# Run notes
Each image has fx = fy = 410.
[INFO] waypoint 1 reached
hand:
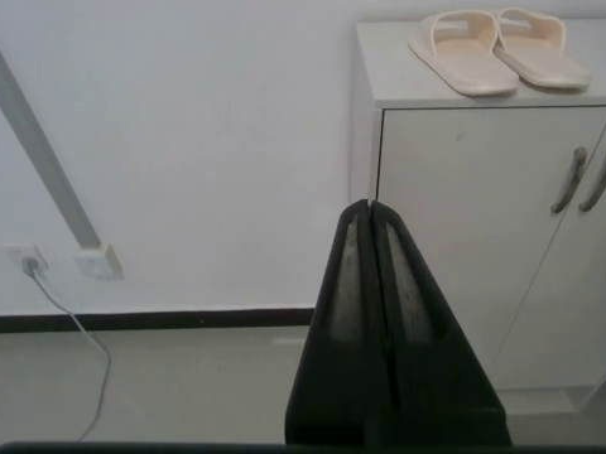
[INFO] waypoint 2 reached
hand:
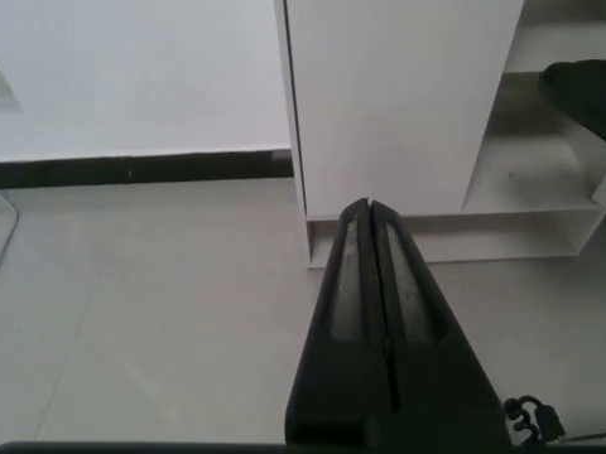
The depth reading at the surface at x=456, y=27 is 0.377 meters.
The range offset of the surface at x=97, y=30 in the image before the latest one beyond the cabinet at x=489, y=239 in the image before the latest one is 0.094 meters.
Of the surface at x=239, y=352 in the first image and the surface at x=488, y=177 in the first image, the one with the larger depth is the surface at x=239, y=352 in the first image.
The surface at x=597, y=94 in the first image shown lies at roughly 0.363 meters from the camera.
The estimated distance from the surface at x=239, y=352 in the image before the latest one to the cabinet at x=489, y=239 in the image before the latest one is 0.621 meters.
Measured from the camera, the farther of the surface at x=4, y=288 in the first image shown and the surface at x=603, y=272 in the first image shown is the surface at x=4, y=288 in the first image shown.
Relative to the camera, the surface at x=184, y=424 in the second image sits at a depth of 0.514 meters.
